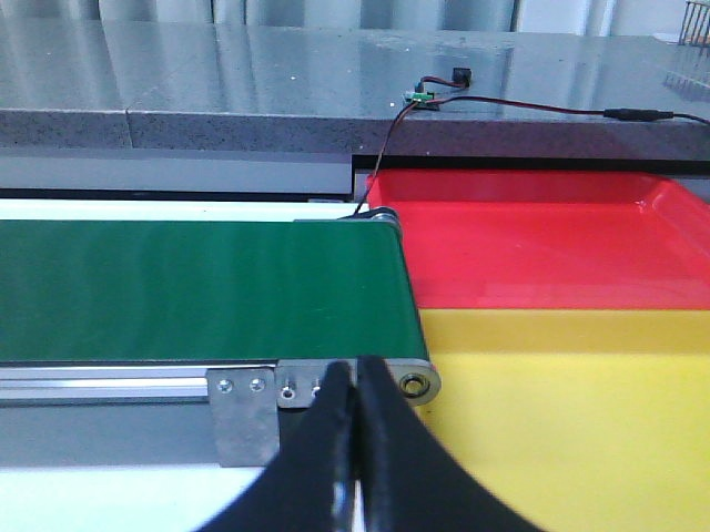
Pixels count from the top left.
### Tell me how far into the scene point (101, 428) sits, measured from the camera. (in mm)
It's roughly 309 mm from the lens.

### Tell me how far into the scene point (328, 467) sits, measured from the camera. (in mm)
It's roughly 74 mm from the lens.

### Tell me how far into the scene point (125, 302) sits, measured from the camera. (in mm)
It's roughly 306 mm from the lens.

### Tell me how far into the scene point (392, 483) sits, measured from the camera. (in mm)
It's roughly 71 mm from the lens.

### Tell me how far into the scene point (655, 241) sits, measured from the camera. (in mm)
It's roughly 529 mm from the lens.

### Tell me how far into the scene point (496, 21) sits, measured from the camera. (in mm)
It's roughly 1094 mm from the lens.

